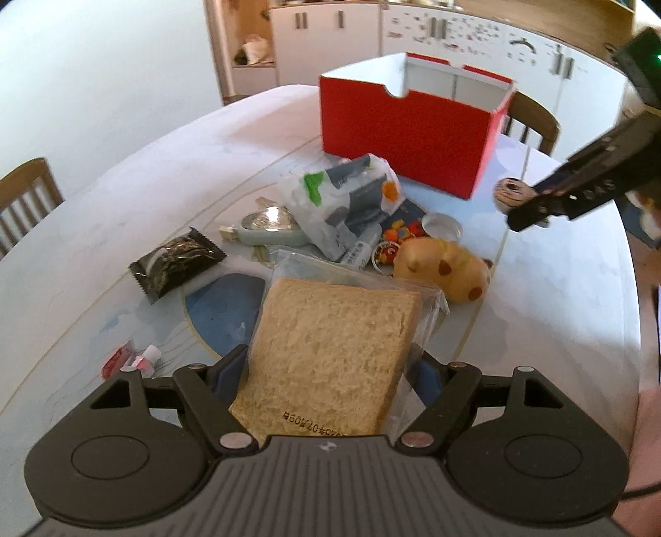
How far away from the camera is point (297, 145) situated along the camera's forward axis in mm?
415

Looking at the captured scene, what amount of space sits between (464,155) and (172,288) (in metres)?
0.31

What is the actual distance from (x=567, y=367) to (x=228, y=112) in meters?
0.69

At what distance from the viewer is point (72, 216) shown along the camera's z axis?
0.37 m

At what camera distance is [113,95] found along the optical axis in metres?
0.81

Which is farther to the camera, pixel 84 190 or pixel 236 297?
pixel 84 190

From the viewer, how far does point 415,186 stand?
33.1 cm

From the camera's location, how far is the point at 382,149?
0.34 meters

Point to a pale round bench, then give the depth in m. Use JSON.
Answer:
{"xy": [123, 198], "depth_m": 0.377}

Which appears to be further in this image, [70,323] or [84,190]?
[84,190]

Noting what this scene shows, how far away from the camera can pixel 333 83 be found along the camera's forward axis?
31.1 centimetres

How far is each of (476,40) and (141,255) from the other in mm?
2071

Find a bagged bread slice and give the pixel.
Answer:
[334,355]

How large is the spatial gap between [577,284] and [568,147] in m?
1.88

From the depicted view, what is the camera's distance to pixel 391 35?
61.21 inches

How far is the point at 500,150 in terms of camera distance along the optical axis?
40.7cm

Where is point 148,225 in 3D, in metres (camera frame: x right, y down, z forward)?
(-0.222, -0.061, 0.325)

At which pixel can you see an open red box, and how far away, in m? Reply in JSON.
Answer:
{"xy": [405, 136], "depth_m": 0.313}

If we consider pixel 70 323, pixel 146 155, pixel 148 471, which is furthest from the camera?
pixel 146 155

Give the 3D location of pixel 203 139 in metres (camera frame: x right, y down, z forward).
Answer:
(-0.225, -0.241, 0.472)
